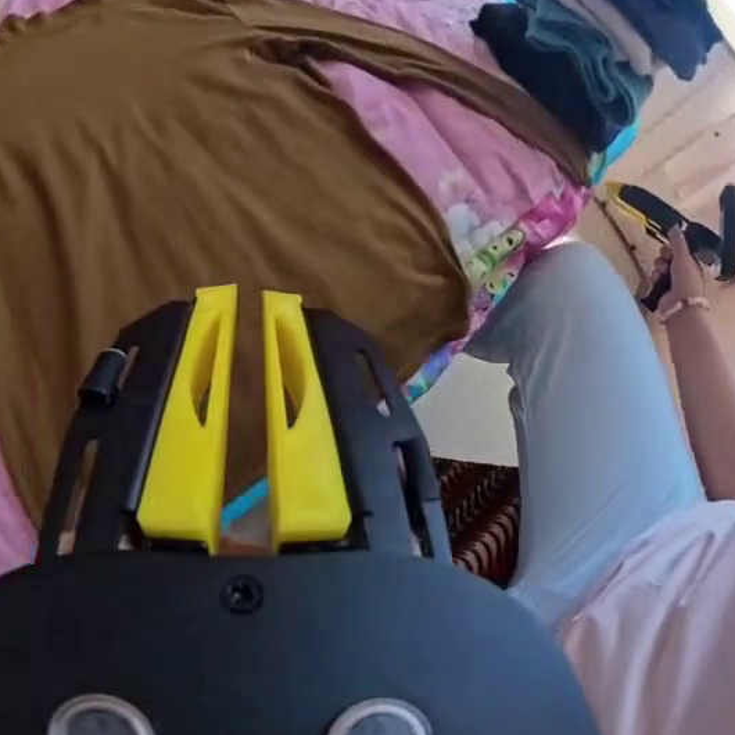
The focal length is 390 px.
<question>What's the distance from my viewpoint to the brown long sleeve at (169, 165)? Give it in centimeters. A rough figure will do. Answer in a sentence.</question>
<answer>Measured from the camera, the brown long sleeve at (169, 165) is 31 centimetres away.</answer>
<question>Where in the image can you see the pink flowered bedspread?</question>
<answer>(3, 497)</answer>
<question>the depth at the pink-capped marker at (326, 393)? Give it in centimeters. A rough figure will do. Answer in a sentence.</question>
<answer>I don't see any pink-capped marker in this image.</answer>
<question>Of the two, the point at (476, 520) and the point at (366, 124), which is closest to the camera? Answer in a sentence.</question>
<answer>Of the point at (476, 520) and the point at (366, 124), the camera is closer to the point at (366, 124).</answer>
